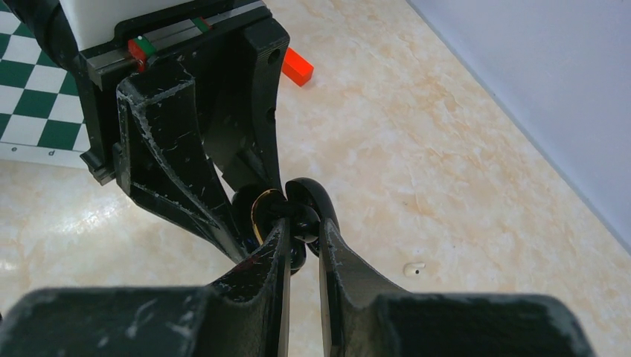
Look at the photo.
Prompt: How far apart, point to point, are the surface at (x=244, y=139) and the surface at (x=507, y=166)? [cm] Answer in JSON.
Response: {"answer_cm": 47.6}

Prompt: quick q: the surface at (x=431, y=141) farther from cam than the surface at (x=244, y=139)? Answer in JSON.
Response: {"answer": true}

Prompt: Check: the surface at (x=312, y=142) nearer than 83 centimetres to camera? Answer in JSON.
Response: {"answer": true}

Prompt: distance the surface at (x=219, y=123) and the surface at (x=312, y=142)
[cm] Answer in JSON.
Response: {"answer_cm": 28.1}

